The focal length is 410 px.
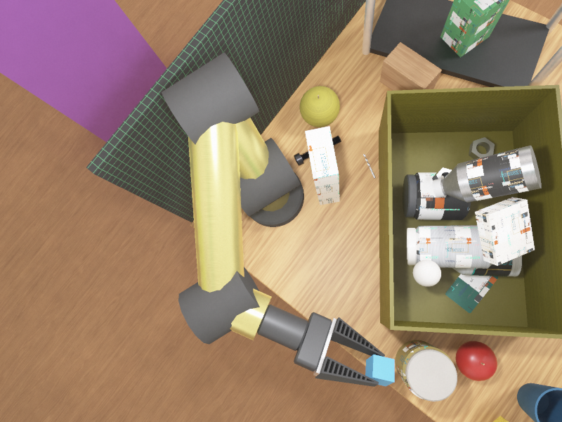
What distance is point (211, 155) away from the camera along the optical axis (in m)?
0.570

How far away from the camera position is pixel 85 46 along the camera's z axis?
1344 millimetres

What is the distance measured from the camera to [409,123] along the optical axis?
2.555 feet

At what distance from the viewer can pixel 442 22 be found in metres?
0.849

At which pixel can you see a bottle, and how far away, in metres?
[491, 176], 0.596 metres

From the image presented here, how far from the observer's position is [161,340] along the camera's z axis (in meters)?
1.574

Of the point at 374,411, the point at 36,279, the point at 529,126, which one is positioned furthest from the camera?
the point at 36,279

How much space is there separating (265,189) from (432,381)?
1.281 feet

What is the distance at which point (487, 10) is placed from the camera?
0.707 meters

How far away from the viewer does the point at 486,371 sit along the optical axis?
26.21 inches

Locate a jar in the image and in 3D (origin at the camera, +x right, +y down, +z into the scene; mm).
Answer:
(446, 246), at (264, 57, 650)

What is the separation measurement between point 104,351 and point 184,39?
1371 millimetres

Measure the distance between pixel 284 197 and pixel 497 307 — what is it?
1.418ft

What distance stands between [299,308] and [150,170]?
38.7 cm

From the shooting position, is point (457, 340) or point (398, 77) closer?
point (457, 340)

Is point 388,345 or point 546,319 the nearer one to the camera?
point 546,319

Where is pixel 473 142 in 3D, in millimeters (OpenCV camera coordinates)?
(368, -131, 780)

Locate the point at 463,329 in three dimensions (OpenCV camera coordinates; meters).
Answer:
(0.260, 0.169, 0.581)

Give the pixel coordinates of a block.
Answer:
(408,70)

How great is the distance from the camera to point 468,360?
675 mm
